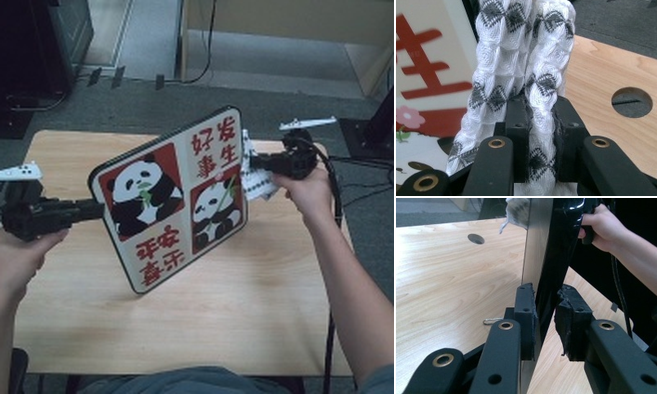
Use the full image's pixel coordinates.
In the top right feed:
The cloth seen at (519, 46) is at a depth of 3.4 inches.
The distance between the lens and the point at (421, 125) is 5.2 inches.
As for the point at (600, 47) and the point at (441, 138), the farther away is the point at (600, 47).
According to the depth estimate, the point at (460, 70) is 3.4 inches from the camera.
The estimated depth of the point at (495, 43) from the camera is 3.2 inches.
